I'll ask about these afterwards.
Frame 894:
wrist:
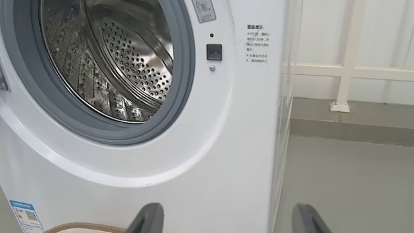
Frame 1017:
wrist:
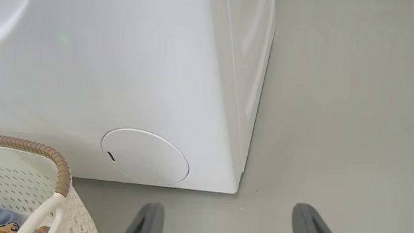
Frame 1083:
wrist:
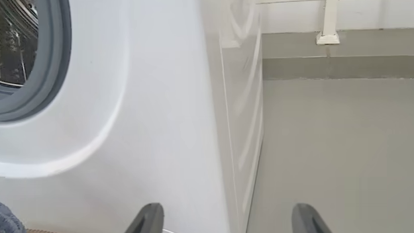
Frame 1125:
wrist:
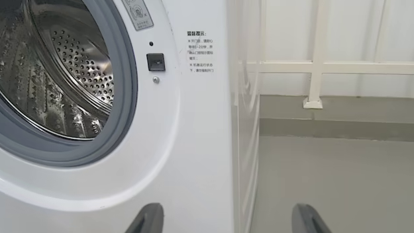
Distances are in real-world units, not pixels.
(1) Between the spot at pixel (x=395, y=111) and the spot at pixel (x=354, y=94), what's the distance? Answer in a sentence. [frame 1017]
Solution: The distance is about 0.066 metres.
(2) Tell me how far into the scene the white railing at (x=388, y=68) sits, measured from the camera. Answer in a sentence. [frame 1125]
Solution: It's roughly 1.120 metres from the lens.
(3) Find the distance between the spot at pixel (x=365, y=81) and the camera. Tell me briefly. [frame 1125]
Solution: 1.229 metres, roughly.
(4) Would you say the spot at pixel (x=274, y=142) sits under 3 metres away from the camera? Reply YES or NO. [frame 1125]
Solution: YES.
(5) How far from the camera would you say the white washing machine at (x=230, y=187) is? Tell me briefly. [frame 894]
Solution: Roughly 0.513 metres from the viewpoint.
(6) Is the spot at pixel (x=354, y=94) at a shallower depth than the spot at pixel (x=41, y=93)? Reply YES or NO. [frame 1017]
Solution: NO.
